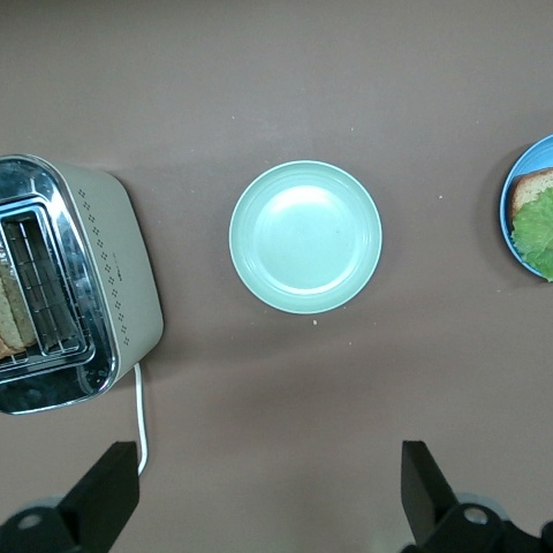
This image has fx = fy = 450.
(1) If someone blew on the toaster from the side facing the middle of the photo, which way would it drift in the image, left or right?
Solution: left
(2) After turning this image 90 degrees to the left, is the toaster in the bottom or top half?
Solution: bottom
